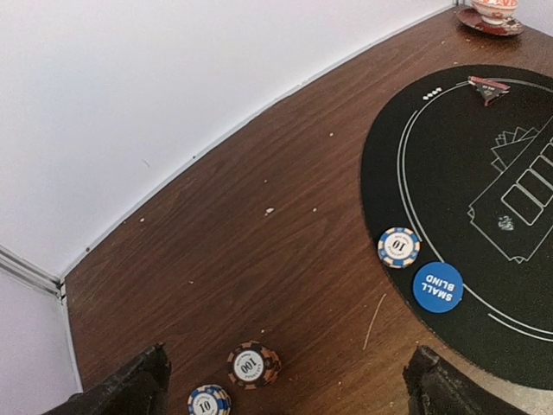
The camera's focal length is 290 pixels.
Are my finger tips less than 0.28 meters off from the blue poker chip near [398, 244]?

Yep.

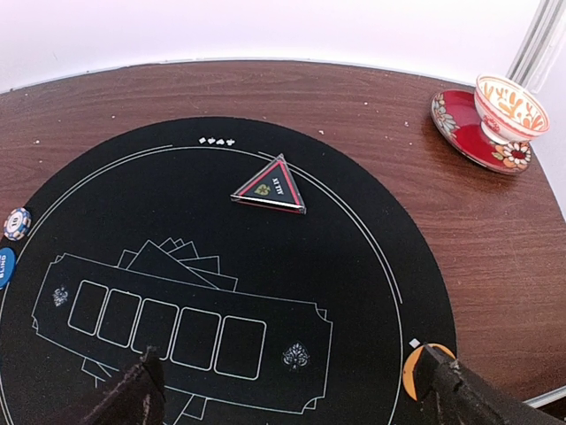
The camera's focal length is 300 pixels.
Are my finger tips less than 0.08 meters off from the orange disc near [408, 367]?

Nope.

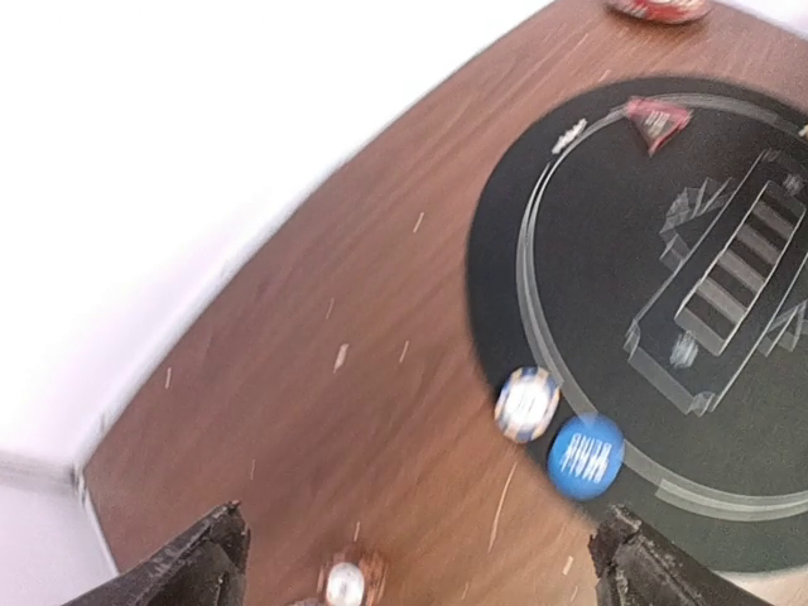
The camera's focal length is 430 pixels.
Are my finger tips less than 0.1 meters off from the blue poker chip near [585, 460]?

Nope.

